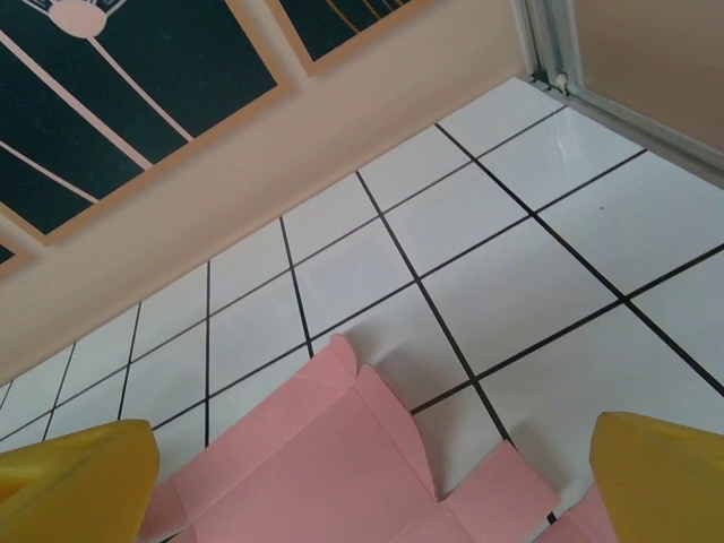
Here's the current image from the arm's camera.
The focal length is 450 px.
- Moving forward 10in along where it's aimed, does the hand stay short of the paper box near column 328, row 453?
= no
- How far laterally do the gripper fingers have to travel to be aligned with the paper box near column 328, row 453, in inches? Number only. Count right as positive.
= -0.9
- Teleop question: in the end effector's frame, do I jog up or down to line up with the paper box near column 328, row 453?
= down
